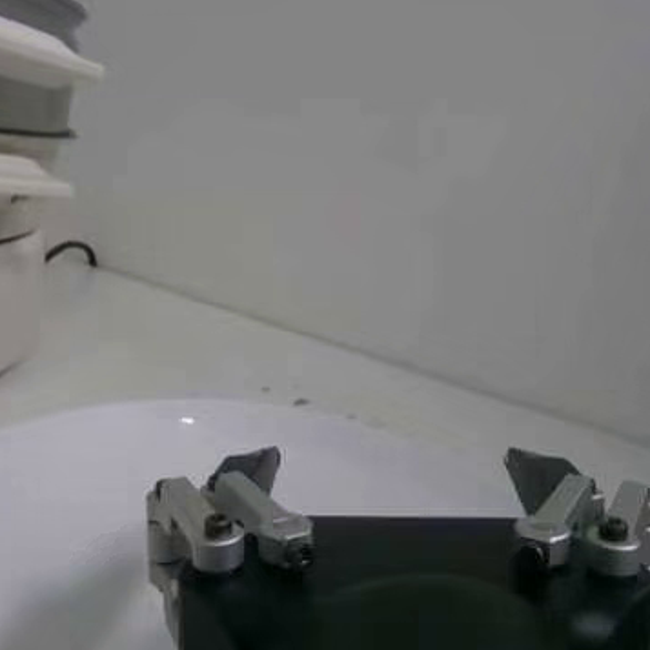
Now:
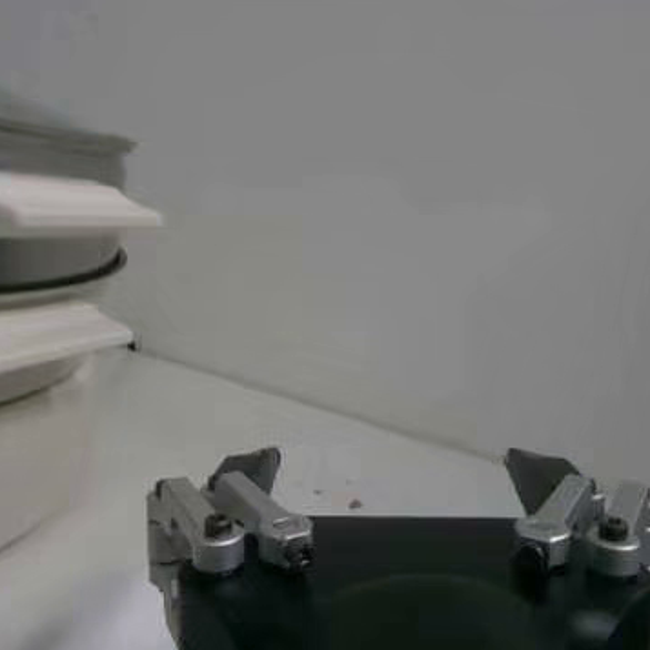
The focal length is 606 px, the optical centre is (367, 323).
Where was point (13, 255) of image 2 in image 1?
out of view
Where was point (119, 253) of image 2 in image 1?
[68, 132]
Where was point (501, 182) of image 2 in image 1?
[461, 102]
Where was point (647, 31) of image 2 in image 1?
out of view
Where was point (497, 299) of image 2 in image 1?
[453, 220]
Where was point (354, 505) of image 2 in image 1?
[299, 402]
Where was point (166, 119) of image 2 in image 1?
[129, 30]
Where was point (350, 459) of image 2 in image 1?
[300, 368]
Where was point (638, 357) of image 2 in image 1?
[585, 279]
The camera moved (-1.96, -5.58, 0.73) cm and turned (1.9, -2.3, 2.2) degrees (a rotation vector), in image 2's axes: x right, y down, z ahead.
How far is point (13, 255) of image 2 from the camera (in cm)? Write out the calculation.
In image 1: out of view, so can't triangulate
Estimated depth ≈ 25.7 cm
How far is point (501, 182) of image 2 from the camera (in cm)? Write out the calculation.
In image 1: (461, 102)
Lens distortion: small
With the camera's turn undone = (461, 102) rotated by (-1.9, 2.3, -2.2) degrees = (477, 119)
Disparity in y = 119 - 182 = -63 px
Pixels from centre = 119 - 323 = -204 px
Depth = (focal length · move down - pixels from centre · move ahead) / disparity = (606 · (-5.58) - (-204) · 0.73) / (-63) = (-3381.48 - (-148.92)) / (-63) = -3232.56 / (-63) = 51.3 cm
